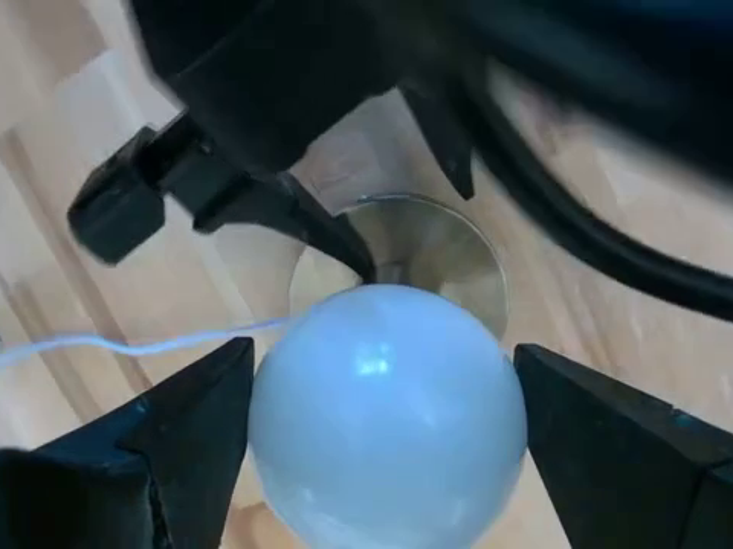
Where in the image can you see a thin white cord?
(130, 348)

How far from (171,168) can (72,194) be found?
132 millimetres

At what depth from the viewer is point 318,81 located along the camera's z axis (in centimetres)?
9.4

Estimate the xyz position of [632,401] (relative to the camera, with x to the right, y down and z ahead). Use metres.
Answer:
(0.041, 0.020, 0.078)

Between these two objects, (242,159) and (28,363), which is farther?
(28,363)

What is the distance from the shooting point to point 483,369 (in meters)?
0.10

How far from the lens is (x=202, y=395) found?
0.07 metres

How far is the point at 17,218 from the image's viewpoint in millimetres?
250

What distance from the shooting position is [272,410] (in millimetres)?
92

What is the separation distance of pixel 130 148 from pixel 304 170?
0.281 feet

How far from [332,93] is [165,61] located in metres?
0.03

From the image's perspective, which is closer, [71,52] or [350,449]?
[350,449]

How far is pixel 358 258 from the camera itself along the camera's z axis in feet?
0.67

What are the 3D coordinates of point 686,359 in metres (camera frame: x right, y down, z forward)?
(0.138, 0.037, 0.224)

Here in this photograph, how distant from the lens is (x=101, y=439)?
60 millimetres

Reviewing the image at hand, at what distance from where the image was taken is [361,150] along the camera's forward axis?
0.732 ft

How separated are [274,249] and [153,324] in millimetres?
80

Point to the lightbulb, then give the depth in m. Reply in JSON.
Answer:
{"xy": [381, 404], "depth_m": 0.088}

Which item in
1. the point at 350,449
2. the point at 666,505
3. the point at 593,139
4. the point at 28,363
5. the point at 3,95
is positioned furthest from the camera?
the point at 28,363
